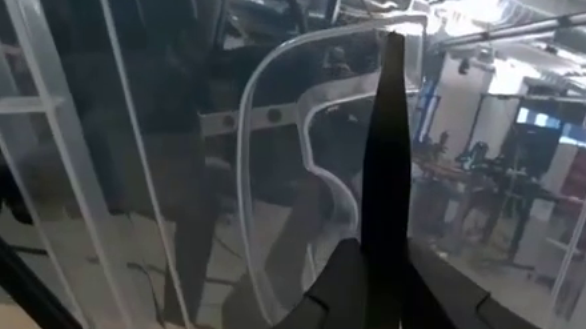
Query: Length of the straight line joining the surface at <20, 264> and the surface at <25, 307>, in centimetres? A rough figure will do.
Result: approx. 4 cm
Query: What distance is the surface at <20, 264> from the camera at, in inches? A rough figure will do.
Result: approx. 17 in
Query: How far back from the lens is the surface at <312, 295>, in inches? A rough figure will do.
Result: approx. 3 in
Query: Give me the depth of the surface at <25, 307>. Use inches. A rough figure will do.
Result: approx. 17 in
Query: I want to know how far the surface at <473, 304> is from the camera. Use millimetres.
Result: approx. 66 mm
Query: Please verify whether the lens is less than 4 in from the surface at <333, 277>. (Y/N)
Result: Y
